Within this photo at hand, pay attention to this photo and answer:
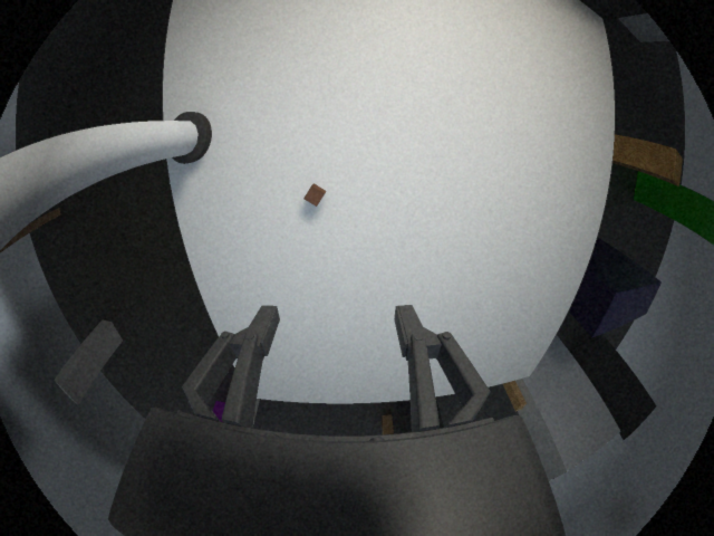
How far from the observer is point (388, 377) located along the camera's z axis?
1.911 feet

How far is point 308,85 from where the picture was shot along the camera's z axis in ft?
0.906

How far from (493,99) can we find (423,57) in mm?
133

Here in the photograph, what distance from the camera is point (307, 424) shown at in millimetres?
2269

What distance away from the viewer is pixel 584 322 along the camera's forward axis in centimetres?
75.9

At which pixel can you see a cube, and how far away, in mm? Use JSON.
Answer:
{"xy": [315, 194], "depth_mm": 337}

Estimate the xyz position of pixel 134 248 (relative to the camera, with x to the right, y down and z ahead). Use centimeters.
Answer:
(-160.7, -14.1, 120.5)

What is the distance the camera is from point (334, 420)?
220.0cm

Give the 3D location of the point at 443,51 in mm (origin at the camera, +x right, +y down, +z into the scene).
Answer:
(133, -332, 246)

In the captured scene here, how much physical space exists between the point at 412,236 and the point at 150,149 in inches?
16.12

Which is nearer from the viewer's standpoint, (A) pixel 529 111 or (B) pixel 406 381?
(A) pixel 529 111

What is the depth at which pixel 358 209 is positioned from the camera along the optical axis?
37.3cm

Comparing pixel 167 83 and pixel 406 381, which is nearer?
pixel 167 83

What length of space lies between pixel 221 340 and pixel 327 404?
2.307 m

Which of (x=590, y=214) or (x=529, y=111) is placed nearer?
(x=529, y=111)

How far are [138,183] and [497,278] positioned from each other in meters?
1.836

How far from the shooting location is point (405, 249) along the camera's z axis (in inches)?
16.07

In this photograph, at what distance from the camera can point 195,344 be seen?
163.9 centimetres
